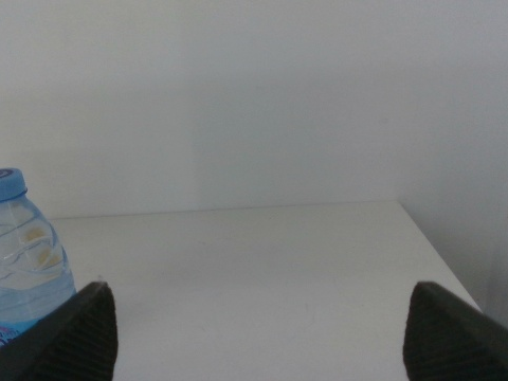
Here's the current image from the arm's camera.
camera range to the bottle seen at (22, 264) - 0.339 m
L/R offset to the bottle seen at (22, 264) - 0.157 m left
